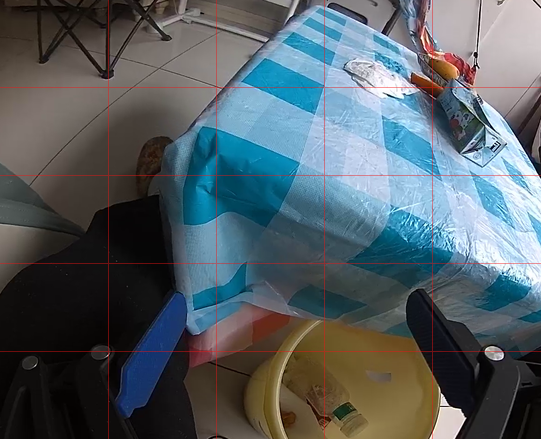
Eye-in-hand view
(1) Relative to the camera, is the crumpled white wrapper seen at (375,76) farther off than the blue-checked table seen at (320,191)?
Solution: yes
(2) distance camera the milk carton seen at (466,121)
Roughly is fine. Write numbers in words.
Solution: twenty-three centimetres
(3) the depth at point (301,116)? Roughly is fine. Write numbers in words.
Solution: seventeen centimetres
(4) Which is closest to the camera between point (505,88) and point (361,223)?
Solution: point (361,223)
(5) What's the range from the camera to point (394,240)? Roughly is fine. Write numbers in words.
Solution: fifteen centimetres
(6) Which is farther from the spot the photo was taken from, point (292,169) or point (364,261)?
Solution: point (364,261)
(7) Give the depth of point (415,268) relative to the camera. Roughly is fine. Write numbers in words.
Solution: sixteen centimetres
